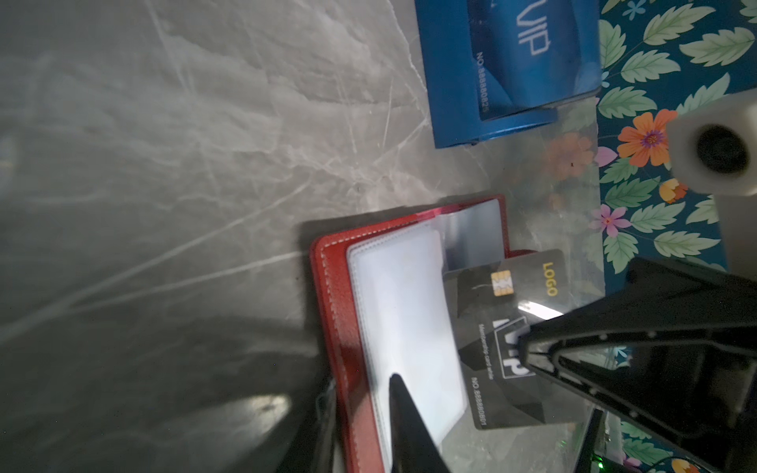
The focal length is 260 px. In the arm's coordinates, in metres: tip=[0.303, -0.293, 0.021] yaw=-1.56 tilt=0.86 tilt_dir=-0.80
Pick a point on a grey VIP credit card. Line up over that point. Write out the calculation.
Grey VIP credit card: pixel (503, 296)
Going straight down, the gripper lands at: (361, 382)
Gap right in the picture: about 0.071 m
Gap up in the picture: about 0.025 m
Picture right, in the arm's axes = (cos(yaw), sin(yaw)) = (cos(-1.56), sin(-1.56)) = (0.011, -1.000)
Picture up, in the arm's axes = (-sin(yaw), cos(yaw)) = (1.000, 0.011)
Move = gap right * picture right + gap up * picture up = 0.071 * (0.011, -1.000) + 0.025 * (1.000, 0.011) = (0.026, -0.071) m
Goal = tip + move = (0.303, -0.293) + (0.026, -0.071) = (0.329, -0.364) m
Distance to move = sqrt(0.026^2 + (-0.071)^2) = 0.076 m
Lined up to begin with (within 0.02 m)? 0.076 >= 0.02, so no
